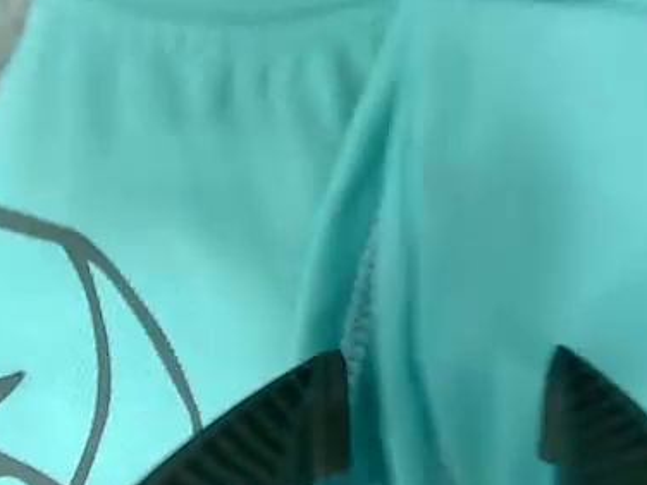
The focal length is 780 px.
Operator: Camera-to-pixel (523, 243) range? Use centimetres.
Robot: 12.9 centimeters
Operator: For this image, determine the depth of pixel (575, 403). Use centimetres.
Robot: 10.7 centimeters
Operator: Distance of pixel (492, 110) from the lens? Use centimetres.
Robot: 12.3 centimeters
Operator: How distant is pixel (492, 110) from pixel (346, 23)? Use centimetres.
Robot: 2.7 centimeters
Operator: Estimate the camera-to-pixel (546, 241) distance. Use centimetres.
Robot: 12.8 centimeters
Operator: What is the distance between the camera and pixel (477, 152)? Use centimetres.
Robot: 12.5 centimeters
